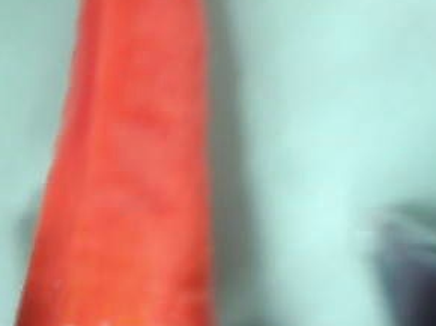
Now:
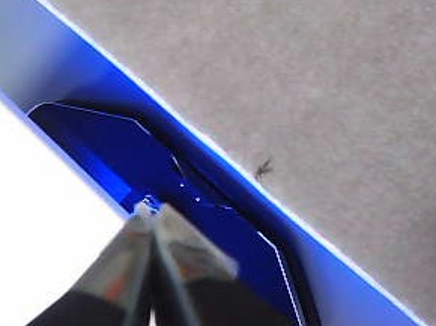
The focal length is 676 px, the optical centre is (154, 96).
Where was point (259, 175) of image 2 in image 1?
out of view
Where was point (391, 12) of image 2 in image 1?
out of view
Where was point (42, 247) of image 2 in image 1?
out of view
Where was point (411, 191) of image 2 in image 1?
out of view
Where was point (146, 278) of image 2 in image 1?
on the gripper
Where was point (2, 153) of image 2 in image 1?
out of view
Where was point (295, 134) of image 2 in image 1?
out of view
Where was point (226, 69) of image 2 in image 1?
out of view
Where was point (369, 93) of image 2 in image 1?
out of view
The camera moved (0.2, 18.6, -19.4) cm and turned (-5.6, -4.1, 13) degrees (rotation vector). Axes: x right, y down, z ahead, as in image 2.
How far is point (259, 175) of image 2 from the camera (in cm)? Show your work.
In image 1: out of view, so can't triangulate
Estimated depth ≈ 30.3 cm
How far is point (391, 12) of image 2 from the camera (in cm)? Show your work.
In image 1: out of view, so can't triangulate
Estimated depth ≈ 30.0 cm
